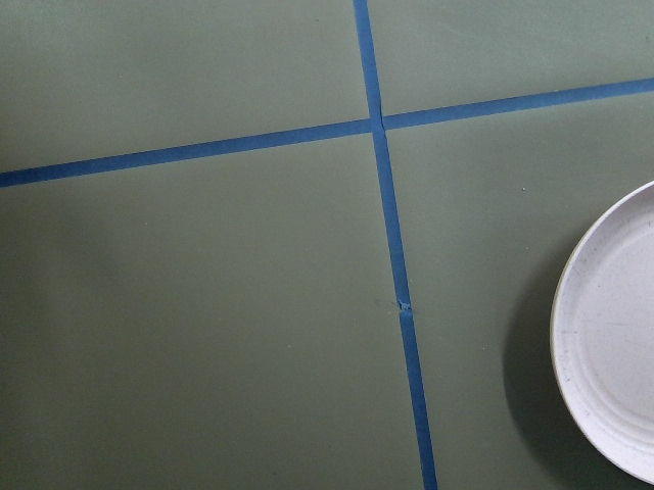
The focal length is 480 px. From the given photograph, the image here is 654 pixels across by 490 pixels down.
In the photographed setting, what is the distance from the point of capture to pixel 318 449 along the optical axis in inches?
13.79

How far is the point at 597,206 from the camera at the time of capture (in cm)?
35.2

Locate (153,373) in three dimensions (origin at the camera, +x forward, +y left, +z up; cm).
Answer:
(34.4, 12.6, -9.1)

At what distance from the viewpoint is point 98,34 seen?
334mm

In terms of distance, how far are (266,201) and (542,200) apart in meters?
0.202

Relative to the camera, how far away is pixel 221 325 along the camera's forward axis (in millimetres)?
344

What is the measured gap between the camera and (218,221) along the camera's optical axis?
1.120 feet

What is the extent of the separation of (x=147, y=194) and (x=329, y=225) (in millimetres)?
132

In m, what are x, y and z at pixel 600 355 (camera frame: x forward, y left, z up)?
(0.346, -0.199, -0.079)

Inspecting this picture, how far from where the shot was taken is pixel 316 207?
1.127 feet

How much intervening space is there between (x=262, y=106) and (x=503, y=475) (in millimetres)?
325

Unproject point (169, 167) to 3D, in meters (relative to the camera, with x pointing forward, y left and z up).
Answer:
(0.339, 0.113, 0.057)

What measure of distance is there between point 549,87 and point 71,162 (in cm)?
34.8

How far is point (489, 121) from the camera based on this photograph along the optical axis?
13.59 inches

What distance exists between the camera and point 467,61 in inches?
13.50

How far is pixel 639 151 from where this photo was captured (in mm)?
350

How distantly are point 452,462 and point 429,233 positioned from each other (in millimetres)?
172

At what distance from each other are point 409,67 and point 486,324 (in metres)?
0.195
